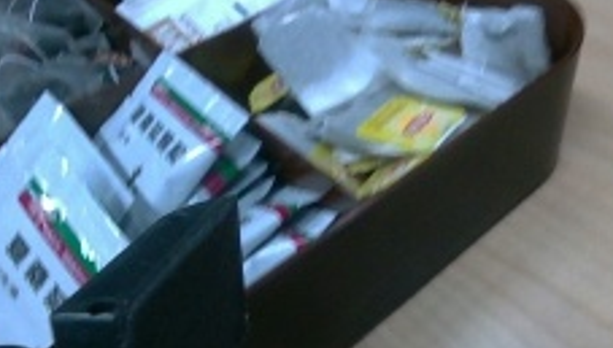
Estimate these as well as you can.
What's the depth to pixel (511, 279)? 20.7 cm
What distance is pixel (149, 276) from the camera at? 7.0 cm
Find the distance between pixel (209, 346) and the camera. 8.0 cm
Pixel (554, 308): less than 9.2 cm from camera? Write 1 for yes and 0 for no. 0
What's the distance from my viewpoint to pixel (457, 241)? 20.9 cm
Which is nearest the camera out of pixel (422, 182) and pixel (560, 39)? pixel (422, 182)
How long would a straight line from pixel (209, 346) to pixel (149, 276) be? 1.6 cm
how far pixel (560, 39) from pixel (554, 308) 10.4 cm
